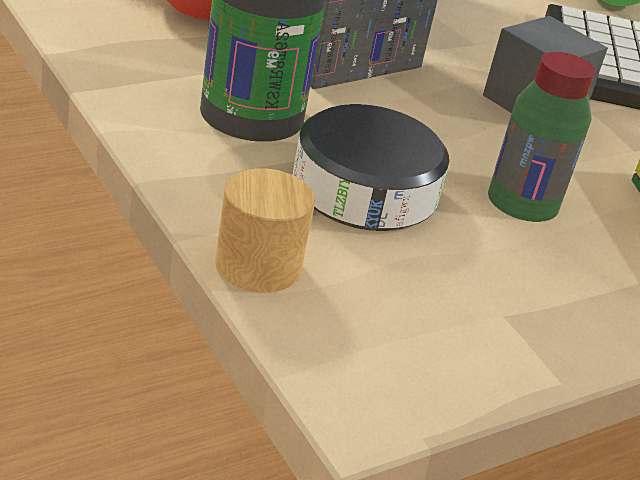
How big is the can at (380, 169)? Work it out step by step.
Physical size ≈ 8.2 cm
Endpoints: (297, 149), (442, 185)
Size in the image = √((442 − 297)² + (185 − 149)²) = 149 px
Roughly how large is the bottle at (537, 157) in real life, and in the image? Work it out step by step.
Physical size ≈ 9.7 cm
Endpoints: (517, 218), (572, 54)
Size in the image = √((572 − 517)² + (218 − 54)²) = 173 px
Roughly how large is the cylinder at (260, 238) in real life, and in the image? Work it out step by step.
Physical size ≈ 6.1 cm
Endpoints: (251, 290), (274, 170)
Size in the image = √((274 − 251)² + (290 − 170)²) = 122 px
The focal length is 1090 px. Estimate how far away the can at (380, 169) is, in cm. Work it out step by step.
Distance = focal length × physical size / size in the image = 1090 × 8.2 / 149 = 60.0 cm
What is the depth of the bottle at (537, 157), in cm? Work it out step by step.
Distance = focal length × physical size / size in the image = 1090 × 9.7 / 173 = 61.1 cm
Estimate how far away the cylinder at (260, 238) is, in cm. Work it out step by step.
Distance = focal length × physical size / size in the image = 1090 × 6.1 / 122 = 54.5 cm
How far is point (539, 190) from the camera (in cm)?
61.5
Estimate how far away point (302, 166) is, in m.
0.60
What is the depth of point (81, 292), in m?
1.54
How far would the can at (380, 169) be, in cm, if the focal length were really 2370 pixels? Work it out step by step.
Distance = focal length × physical size / size in the image = 2370 × 8.2 / 149 = 130.4 cm
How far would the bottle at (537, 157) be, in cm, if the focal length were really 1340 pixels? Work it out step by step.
Distance = focal length × physical size / size in the image = 1340 × 9.7 / 173 = 75.1 cm
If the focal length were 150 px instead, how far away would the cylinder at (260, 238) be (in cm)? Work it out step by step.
Distance = focal length × physical size / size in the image = 150 × 6.1 / 122 = 7.5 cm
